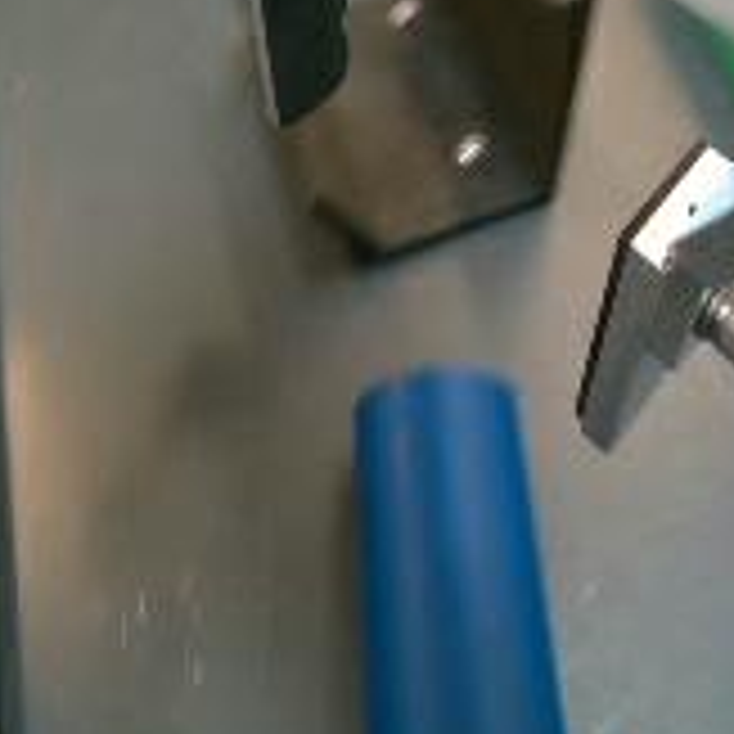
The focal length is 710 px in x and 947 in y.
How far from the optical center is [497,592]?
0.596 feet

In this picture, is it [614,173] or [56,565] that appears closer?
[56,565]

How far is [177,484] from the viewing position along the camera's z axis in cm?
23.7

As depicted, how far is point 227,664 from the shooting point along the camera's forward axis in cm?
21.1

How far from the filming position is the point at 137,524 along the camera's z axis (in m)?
0.231

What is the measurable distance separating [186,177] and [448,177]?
0.109m

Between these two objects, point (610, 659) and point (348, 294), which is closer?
point (610, 659)

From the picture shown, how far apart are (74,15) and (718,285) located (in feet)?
1.102

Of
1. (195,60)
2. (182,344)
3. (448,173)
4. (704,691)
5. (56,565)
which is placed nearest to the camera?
(704,691)

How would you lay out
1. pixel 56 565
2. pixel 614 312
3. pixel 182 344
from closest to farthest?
pixel 614 312 < pixel 56 565 < pixel 182 344

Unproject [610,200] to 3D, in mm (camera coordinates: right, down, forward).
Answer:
(103, -53, 291)

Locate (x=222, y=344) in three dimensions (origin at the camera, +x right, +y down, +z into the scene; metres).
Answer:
(-0.052, -0.006, 0.262)

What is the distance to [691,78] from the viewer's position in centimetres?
32.5

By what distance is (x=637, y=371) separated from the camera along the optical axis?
0.123m

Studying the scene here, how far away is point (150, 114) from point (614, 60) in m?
0.218

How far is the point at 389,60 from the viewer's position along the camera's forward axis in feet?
1.051

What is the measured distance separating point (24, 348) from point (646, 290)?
226 millimetres

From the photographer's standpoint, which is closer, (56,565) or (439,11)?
(56,565)

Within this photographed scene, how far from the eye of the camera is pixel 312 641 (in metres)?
0.213

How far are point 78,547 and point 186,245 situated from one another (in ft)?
0.322

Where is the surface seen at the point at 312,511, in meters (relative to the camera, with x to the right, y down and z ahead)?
(-0.017, 0.035, 0.232)

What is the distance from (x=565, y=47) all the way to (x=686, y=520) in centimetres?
13.0

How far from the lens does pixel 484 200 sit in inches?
11.09
